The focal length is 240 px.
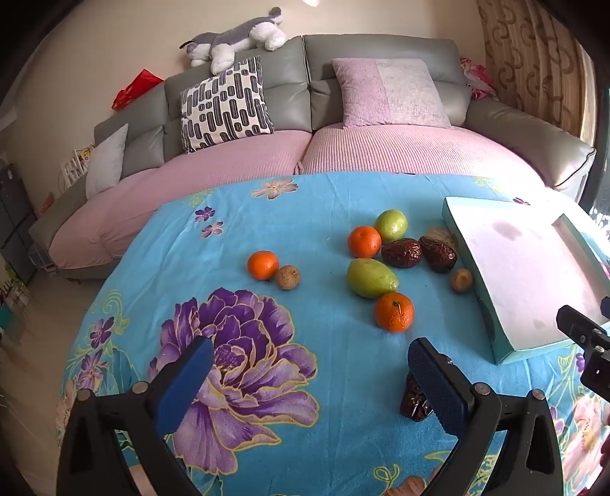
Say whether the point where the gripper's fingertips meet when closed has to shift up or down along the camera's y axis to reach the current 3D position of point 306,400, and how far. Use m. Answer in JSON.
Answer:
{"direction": "down", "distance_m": 0.068}

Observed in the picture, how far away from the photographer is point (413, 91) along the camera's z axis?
23.39 inches

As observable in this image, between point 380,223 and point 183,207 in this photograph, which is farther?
point 183,207

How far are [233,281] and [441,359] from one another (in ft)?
0.773

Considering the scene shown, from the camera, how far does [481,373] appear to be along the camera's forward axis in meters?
0.148

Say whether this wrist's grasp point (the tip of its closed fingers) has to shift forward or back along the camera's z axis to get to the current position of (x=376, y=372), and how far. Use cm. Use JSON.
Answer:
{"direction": "forward", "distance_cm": 4.1}

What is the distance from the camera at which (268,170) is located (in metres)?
0.534

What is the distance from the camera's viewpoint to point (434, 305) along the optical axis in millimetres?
207

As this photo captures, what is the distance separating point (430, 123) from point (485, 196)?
49.0cm

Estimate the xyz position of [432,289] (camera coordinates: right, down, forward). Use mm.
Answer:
(129, 21, 220)

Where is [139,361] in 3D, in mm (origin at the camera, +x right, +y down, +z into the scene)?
(-189, 102, 195)

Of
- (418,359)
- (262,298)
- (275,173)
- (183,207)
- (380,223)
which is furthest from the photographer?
(275,173)

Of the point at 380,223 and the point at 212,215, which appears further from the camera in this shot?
the point at 212,215

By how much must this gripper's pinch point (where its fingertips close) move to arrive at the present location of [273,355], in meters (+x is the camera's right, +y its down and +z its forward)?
(-0.031, 0.041, 0.064)

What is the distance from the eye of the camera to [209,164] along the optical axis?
61.6cm

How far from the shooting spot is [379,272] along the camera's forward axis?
8.27 inches

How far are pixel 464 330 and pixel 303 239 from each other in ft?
0.718

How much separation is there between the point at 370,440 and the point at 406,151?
0.569m

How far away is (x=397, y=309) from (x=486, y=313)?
0.318ft

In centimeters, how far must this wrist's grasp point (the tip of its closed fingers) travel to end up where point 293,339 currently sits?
7.9

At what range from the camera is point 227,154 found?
64.4cm

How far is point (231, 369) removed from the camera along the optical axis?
188 millimetres

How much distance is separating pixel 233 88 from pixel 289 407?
1.011m

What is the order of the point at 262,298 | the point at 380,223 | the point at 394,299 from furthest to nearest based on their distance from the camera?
the point at 380,223 > the point at 262,298 > the point at 394,299

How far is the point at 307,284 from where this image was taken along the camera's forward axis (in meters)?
0.250

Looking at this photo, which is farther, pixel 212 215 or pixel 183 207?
pixel 183 207

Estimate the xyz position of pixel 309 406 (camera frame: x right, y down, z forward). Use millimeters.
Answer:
(0, 107, 161)
